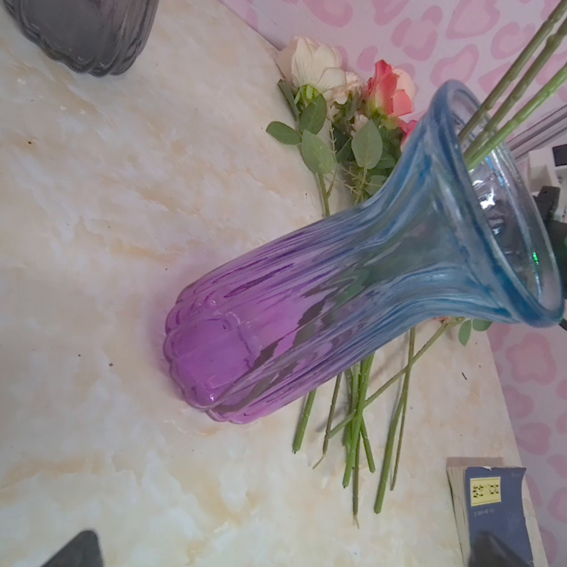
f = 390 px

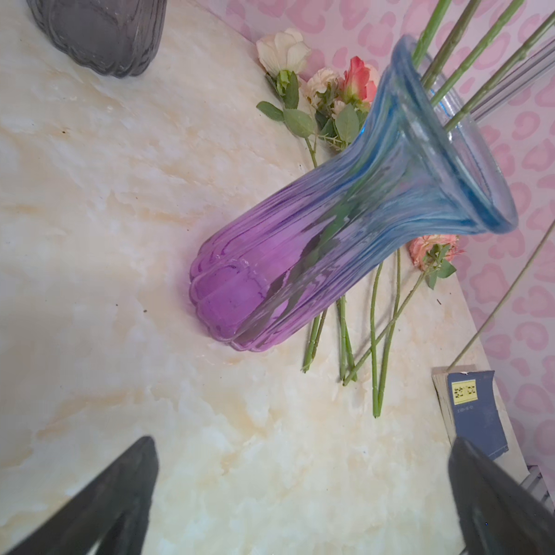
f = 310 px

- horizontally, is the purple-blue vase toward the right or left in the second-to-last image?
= right
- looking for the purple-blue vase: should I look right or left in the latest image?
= right
